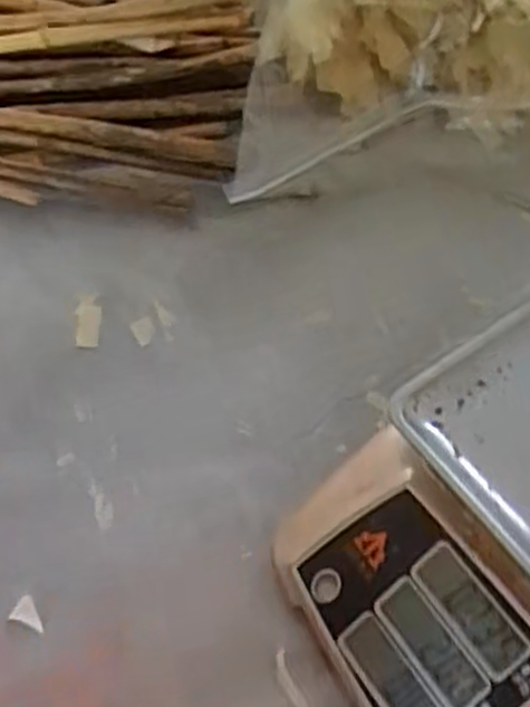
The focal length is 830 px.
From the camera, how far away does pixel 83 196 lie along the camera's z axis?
0.741 meters

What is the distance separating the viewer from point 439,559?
1.548ft

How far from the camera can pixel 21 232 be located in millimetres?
733

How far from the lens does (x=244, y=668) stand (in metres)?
0.513

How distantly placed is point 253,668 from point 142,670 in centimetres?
6.9

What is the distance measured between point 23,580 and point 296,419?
20.9cm

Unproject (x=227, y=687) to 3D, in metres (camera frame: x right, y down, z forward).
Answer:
(-0.022, 0.198, 0.510)

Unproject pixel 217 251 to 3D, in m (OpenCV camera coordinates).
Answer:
(-0.040, -0.086, 0.703)

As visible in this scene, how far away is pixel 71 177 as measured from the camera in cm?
74.4

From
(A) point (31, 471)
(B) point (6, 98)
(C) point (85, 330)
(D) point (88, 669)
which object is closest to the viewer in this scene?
(D) point (88, 669)

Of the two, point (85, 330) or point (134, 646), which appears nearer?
point (134, 646)

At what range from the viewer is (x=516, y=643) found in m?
0.443

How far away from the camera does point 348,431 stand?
0.600 metres

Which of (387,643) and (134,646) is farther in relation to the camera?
(134,646)

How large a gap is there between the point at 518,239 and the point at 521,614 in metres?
0.348

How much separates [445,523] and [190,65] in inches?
19.61

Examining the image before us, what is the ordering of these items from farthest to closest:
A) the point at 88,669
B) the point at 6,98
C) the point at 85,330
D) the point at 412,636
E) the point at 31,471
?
the point at 6,98
the point at 85,330
the point at 31,471
the point at 88,669
the point at 412,636

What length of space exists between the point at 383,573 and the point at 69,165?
1.514ft

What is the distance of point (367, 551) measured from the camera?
492 millimetres

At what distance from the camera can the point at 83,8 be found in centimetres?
81.6

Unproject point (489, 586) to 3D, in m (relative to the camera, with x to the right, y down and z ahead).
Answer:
(0.122, 0.127, 0.455)

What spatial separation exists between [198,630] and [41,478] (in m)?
0.156

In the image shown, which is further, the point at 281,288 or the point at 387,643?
the point at 281,288
